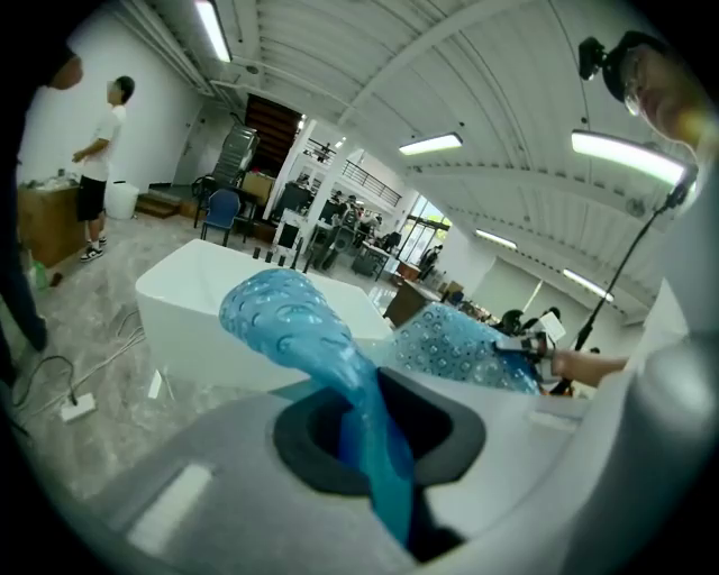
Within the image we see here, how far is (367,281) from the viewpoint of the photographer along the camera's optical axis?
4258 mm

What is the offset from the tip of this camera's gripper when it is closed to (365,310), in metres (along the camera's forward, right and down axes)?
(1.263, -0.026, 0.138)

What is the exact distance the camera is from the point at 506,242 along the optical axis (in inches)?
140.78

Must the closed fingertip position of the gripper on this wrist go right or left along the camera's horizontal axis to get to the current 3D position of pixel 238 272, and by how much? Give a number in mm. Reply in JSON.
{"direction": "left", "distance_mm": 842}

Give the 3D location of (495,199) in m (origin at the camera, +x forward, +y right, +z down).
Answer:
(2.731, 2.595, -1.787)

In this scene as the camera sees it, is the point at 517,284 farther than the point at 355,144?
Yes

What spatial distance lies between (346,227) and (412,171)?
2.28 m

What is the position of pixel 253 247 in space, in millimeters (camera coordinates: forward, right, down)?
(2602, -2007, -694)

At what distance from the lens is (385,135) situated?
260.3 cm

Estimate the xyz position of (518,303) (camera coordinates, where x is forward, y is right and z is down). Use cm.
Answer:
(455.1, 501.3, 55.7)

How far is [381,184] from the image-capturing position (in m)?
7.20

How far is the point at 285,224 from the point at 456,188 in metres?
3.74

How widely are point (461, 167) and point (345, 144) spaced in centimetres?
228.6

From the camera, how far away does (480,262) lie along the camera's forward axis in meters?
5.41

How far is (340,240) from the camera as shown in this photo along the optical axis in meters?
3.06

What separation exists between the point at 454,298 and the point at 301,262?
5.18 metres

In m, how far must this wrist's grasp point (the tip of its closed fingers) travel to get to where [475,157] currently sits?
3.23

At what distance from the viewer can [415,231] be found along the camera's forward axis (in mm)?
6186

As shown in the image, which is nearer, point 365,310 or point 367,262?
point 365,310

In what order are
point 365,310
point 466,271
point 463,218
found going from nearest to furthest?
point 365,310 → point 463,218 → point 466,271

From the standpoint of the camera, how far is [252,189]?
2.57 metres

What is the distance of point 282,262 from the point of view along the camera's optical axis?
128.2cm

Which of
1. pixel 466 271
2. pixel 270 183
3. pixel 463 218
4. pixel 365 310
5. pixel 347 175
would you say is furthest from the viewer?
pixel 347 175

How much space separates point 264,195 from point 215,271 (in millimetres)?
2768

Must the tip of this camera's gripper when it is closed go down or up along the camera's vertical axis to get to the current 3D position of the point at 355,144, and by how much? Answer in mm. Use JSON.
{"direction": "up", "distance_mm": 3042}

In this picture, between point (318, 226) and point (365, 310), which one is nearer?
point (365, 310)

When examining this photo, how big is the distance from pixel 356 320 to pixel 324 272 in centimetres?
235.3
